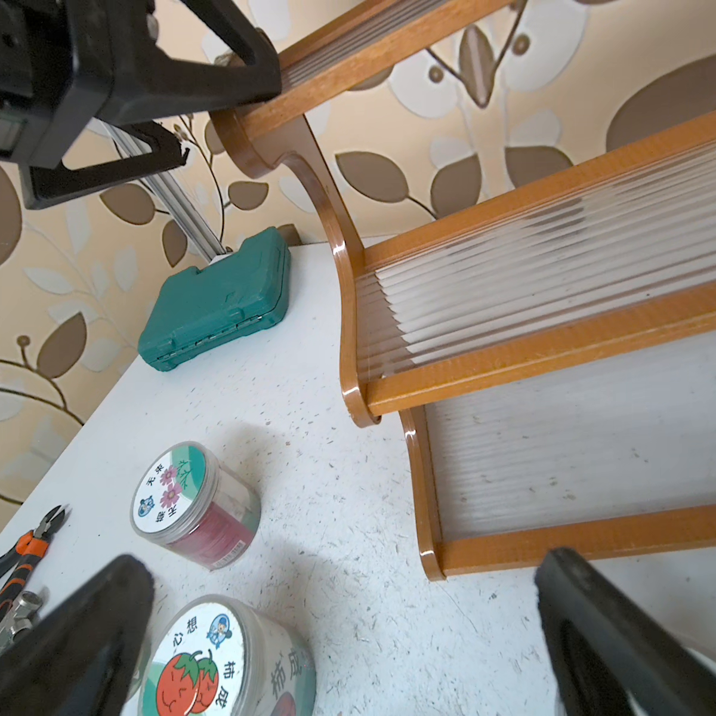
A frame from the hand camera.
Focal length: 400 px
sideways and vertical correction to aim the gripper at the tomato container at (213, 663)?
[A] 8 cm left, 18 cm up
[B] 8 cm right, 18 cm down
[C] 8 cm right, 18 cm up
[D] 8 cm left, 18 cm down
D
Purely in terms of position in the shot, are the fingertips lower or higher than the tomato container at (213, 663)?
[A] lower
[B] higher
B
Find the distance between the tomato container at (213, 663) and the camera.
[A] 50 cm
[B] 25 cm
B
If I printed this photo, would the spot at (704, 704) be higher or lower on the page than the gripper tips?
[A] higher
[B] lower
B
